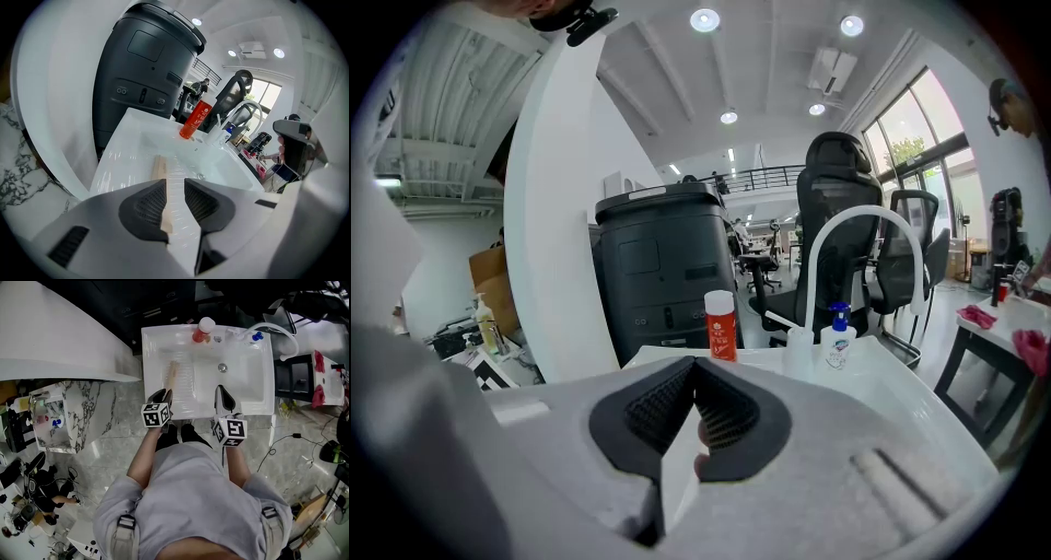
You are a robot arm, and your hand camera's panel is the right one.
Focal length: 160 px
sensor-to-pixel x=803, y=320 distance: 54 cm.
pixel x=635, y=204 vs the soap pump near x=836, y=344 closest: The soap pump near x=836, y=344.
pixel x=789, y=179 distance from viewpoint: 419 cm.
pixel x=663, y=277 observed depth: 59 cm.
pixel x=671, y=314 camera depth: 61 cm.
